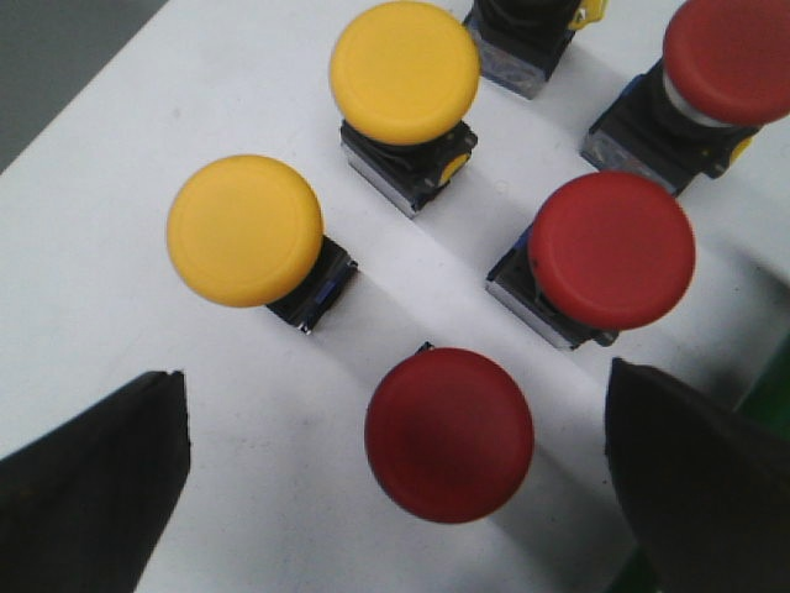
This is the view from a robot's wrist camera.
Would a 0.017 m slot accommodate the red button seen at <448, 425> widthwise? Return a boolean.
False
